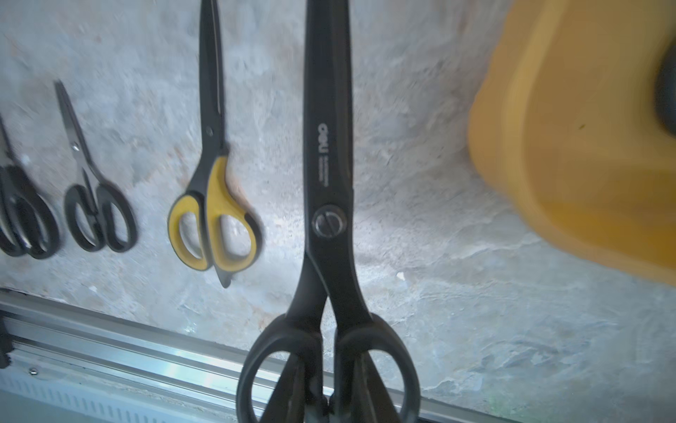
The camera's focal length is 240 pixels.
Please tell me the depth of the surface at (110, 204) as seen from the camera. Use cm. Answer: 19.6
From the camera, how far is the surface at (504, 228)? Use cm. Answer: 15.3
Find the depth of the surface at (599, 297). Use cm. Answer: 15.6
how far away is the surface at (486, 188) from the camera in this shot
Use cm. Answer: 14.8
